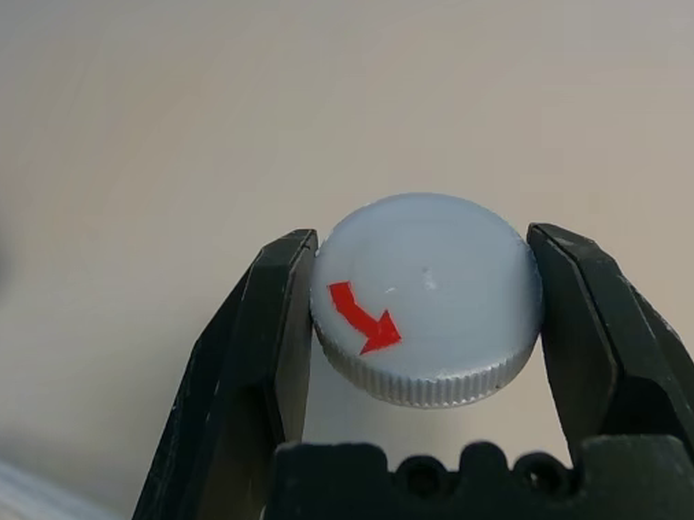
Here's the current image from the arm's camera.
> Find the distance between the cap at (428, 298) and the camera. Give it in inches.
4.4 inches.
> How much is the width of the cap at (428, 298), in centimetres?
4.8 centimetres.
